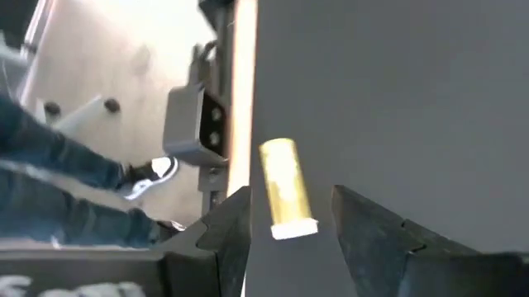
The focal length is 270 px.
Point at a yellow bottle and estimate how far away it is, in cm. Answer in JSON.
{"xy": [284, 186], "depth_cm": 16.4}
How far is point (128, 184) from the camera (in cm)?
109.7
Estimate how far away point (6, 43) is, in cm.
152.4
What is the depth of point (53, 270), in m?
0.04
